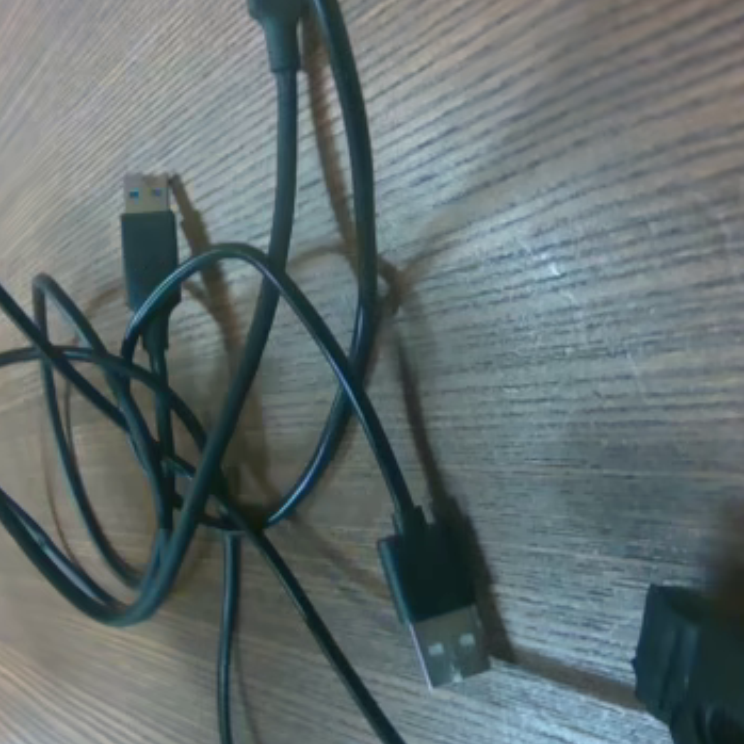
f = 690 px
the USB plug @ 423,551 lateral offset from jaws (centimeters): 1.9 to the right
fingertip plane to the USB plug @ 423,551 (centimeters): 3.3
